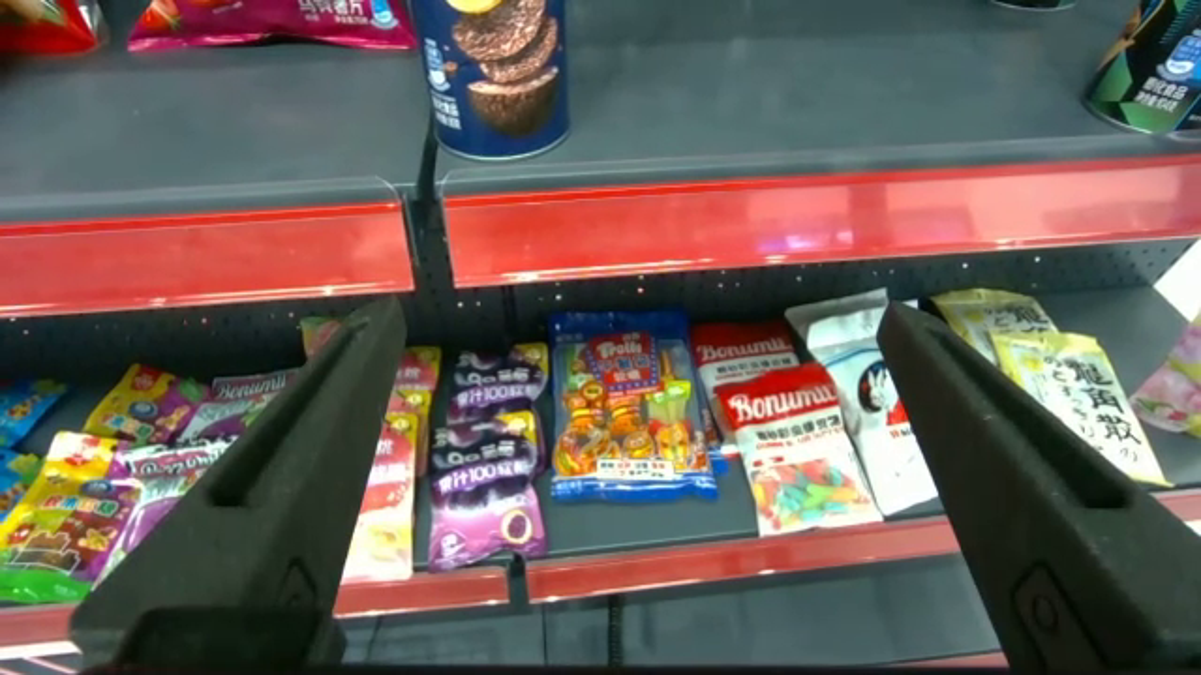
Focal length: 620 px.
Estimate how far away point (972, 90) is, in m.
0.335
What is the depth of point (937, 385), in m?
0.106
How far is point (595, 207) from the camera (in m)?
0.270
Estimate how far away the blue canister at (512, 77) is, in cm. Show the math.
True span ≈ 5.9 cm
Endpoints: (429, 81), (566, 75)
Span in the image = √((566 − 429)² + (81 − 75)²) = 137 px
Distance from the camera = focal length × true span / span in the image = 620 × 5.9 / 137 = 26.7 cm
